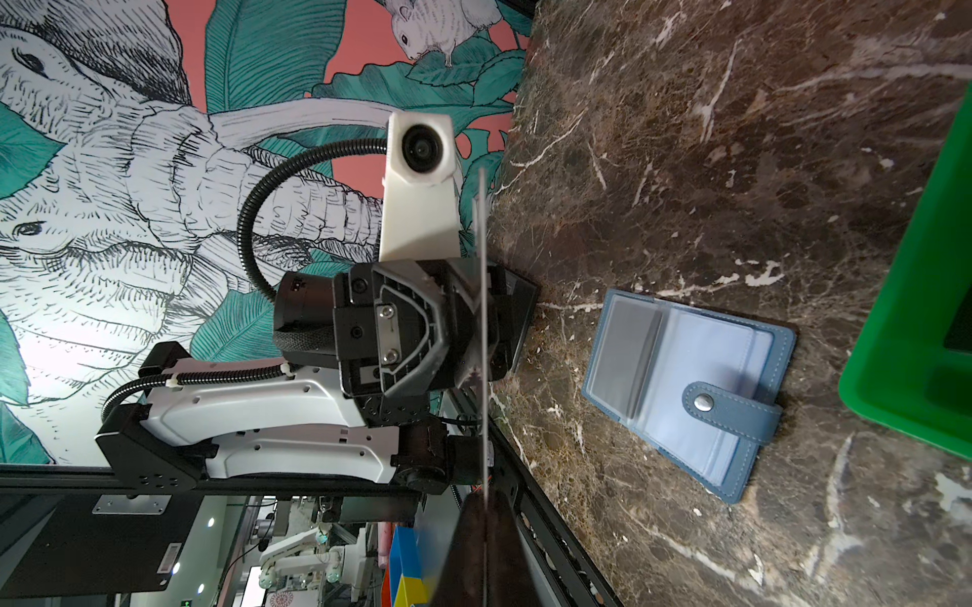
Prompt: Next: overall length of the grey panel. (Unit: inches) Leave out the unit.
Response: 3.7

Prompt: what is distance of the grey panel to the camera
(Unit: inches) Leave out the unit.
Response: 11.6

